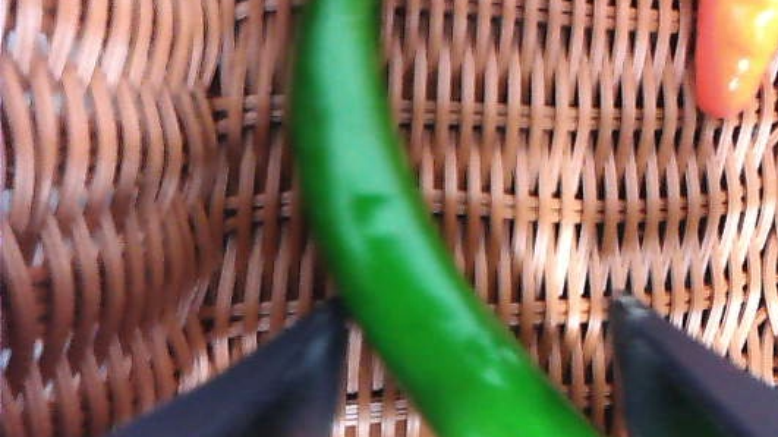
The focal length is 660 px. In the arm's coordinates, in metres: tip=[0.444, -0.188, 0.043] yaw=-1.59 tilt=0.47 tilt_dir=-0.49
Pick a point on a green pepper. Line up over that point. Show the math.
Green pepper: at (410, 298)
Where the gripper would land: (479, 314)
Error right in the picture ≈ -0.015 m
Error up in the picture ≈ 0.006 m
Picture right, in the arm's axes = (cos(yaw), sin(yaw)) = (cos(-1.59), sin(-1.59)) = (-0.019, -1.000)
Picture up, in the arm's axes = (-sin(yaw), cos(yaw)) = (1.000, -0.019)
Move = error right * picture right + error up * picture up = -0.015 * (-0.019, -1.000) + 0.006 * (1.000, -0.019) = (0.006, 0.015) m
Goal = tip + move = (0.444, -0.188) + (0.006, 0.015) = (0.450, -0.173) m
Distance to move = sqrt(0.006^2 + 0.015^2) = 0.016 m
Lined up before moving (within 0.02 m)? 0.016 < 0.02, so yes
